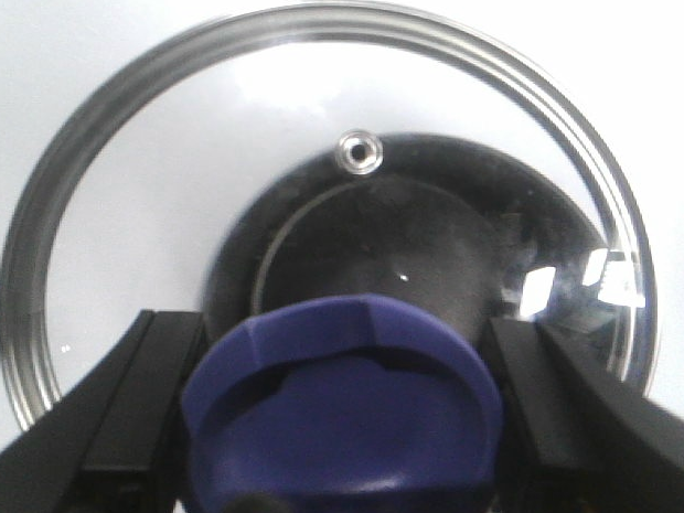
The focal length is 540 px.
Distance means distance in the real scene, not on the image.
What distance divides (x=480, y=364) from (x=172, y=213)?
230mm

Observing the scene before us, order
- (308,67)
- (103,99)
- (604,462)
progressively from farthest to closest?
(308,67), (103,99), (604,462)

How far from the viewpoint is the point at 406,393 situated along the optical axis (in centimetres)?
9.2

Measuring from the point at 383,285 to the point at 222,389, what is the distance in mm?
170

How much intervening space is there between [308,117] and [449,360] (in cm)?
21.5

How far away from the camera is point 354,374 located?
0.092 metres

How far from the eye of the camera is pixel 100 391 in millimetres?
83

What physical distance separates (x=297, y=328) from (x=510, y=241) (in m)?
0.184

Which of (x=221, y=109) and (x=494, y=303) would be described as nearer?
(x=494, y=303)

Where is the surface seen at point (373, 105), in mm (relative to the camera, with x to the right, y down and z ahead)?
(16, -79, 279)

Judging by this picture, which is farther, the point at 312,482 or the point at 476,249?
the point at 476,249

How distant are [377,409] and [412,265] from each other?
6.51 inches

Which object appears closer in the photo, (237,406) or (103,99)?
(237,406)

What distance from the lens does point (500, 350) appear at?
0.100 m

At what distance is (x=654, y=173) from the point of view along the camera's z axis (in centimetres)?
28.8

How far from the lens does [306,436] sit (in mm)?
93

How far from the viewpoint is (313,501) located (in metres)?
0.091

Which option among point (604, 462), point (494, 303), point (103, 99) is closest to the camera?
point (604, 462)

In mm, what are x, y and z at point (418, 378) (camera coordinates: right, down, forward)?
(13, 20, 91)

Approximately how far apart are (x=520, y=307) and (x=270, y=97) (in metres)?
0.162

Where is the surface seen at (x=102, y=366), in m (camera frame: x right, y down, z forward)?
(-0.038, 0.017, 0.088)

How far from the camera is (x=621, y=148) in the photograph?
286 mm

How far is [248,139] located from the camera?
0.283m
